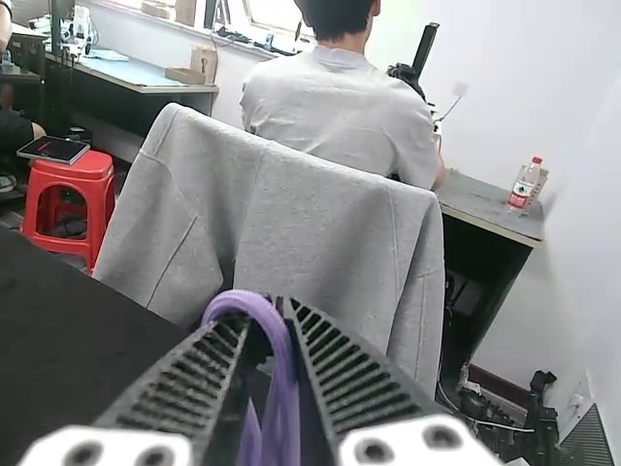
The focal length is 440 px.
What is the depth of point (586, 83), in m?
1.58
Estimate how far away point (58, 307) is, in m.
0.56
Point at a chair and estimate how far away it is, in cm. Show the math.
Position in the image: (262, 233)
Edge pixels: (120, 195), (442, 306)
Size in the image = √((442 - 120)² + (306 - 195)²) = 341 px
Physical size ≈ 53.5 cm
Depth = focal length × physical size / size in the image = 440 × 53.5 / 341 = 69.0 cm
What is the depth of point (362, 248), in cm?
63.3
